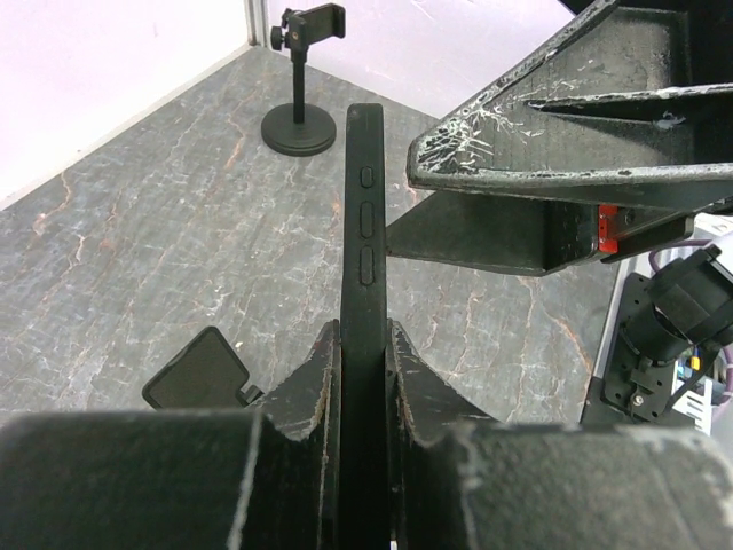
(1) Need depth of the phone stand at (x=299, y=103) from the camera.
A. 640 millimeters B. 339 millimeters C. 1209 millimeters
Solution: A
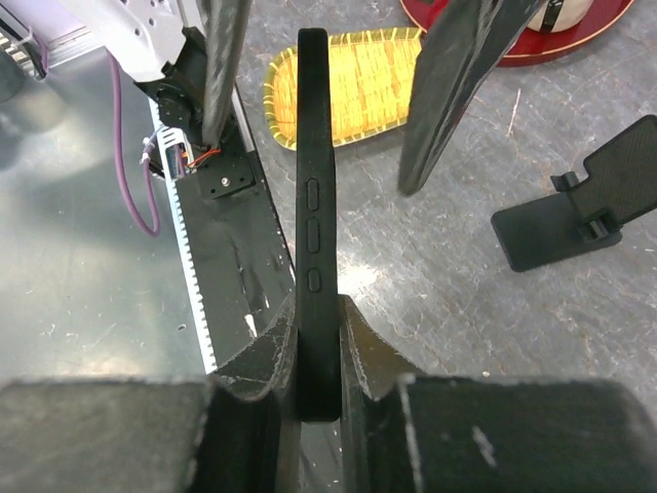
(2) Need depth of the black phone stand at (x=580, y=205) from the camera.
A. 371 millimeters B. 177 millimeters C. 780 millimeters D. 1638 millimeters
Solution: A
